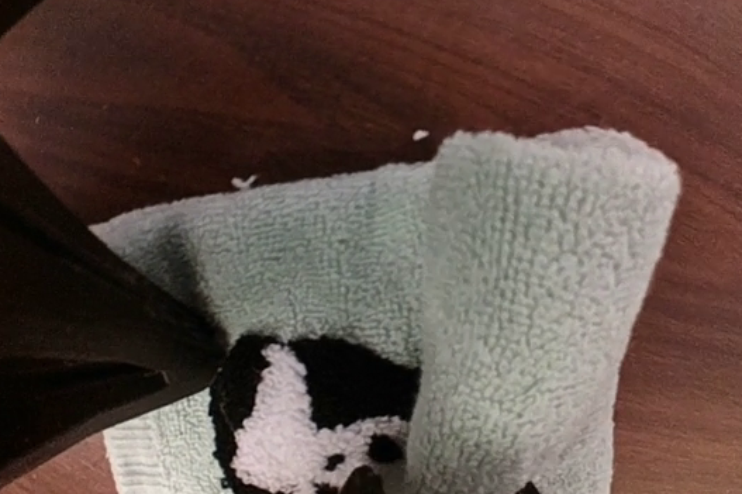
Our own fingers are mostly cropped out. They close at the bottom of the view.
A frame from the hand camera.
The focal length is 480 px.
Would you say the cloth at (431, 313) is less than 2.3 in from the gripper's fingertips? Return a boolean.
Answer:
True
